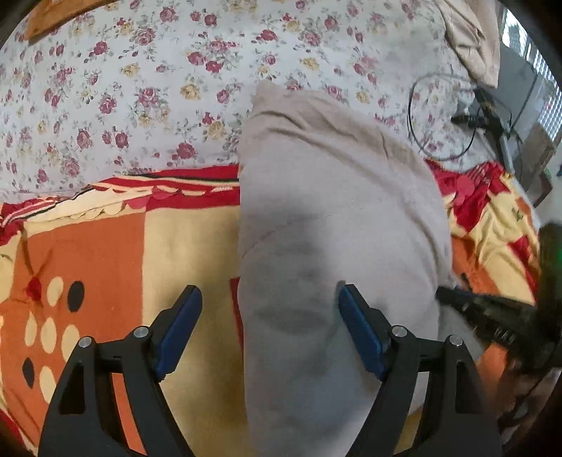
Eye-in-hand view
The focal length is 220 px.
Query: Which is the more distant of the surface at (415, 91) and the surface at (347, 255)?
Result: the surface at (415, 91)
